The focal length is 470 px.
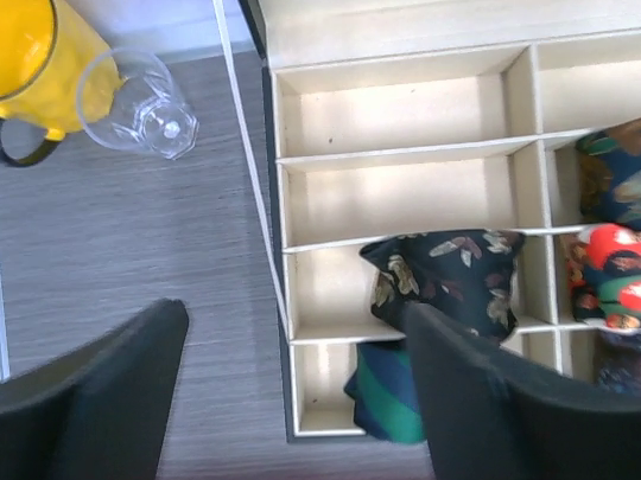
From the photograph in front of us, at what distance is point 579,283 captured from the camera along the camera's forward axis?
294 mm

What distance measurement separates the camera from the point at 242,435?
0.34m

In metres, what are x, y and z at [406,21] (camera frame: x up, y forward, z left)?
(0.142, 0.308, -0.056)

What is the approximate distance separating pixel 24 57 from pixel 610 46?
1.305ft

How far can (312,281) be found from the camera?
0.34 metres

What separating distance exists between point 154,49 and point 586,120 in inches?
12.62

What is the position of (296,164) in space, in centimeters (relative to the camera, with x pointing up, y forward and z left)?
(5.0, 30.6, 1.6)

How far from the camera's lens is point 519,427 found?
0.243ft

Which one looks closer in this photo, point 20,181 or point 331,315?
point 331,315

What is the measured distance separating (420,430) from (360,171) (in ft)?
0.59

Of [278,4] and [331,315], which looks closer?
[278,4]

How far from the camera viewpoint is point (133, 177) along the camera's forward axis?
1.178 feet

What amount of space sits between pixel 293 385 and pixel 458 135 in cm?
20.7

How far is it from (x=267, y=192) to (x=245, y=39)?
0.12m

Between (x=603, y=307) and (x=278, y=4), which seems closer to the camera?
(x=603, y=307)

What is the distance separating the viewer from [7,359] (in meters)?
0.36

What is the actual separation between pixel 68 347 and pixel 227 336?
0.13 m

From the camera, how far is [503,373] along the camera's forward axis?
3.40 inches

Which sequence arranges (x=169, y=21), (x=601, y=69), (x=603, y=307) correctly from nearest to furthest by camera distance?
(x=603, y=307), (x=601, y=69), (x=169, y=21)

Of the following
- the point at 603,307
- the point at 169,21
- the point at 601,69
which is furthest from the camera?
the point at 169,21

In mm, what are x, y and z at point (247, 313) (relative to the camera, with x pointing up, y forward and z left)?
(-55, 347, 55)

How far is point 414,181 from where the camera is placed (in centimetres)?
33.7

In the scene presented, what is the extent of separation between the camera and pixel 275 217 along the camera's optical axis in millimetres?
301
